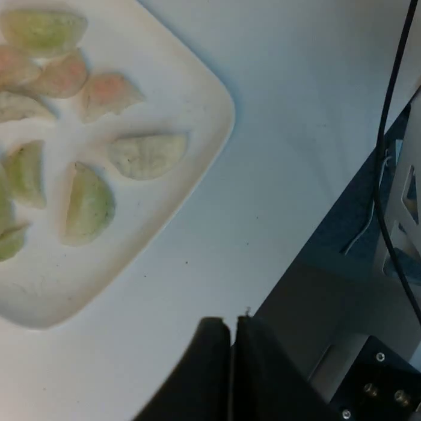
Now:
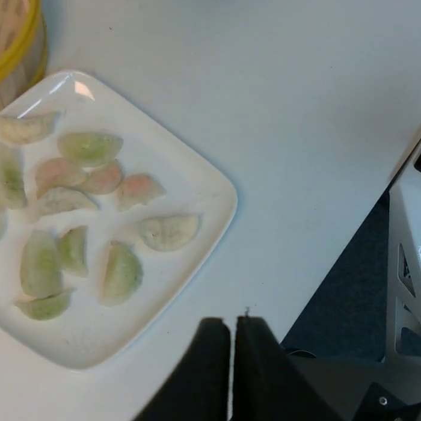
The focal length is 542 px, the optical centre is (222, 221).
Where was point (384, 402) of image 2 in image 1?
[381, 358]
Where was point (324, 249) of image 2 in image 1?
[331, 177]
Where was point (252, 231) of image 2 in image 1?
[248, 153]
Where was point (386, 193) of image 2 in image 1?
[409, 104]
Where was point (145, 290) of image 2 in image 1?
[118, 226]
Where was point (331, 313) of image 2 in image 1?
hidden
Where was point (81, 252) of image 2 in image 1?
[36, 178]
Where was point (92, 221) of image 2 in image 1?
[50, 134]
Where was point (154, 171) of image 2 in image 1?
[129, 68]
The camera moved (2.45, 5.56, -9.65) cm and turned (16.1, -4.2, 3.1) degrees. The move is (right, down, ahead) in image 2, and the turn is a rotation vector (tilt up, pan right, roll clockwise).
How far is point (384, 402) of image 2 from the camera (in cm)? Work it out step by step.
In image 1: (381, 358)
Lens distortion: small
Without the rotation = (381, 358) rotated by (-16.1, 4.2, -3.1) degrees = (461, 532)
Shift in y = 532 - 402 = 130 px
Pixels from centre = 532 - 221 = 311 px
Depth = (focal length · move down - pixels from centre · move ahead) / shift = (542 · 5.56 - 311 · (-9.65)) / 130 = (3013.52 - (-3001.15)) / 130 = 6014.67 / 130 = 46.3 cm
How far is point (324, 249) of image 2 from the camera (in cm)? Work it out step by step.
In image 1: (331, 177)
Lens distortion: small
Without the rotation = (331, 177) rotated by (-16.1, 4.2, -3.1) degrees = (377, 324)
Shift in y = 324 - 249 = 75 px
Pixels from centre = 324 - 221 = 103 px
Depth = (focal length · move down - pixels from centre · move ahead) / shift = (542 · 5.56 - 103 · (-9.65)) / 75 = (3013.52 - (-993.95)) / 75 = 4007.47 / 75 = 53.4 cm
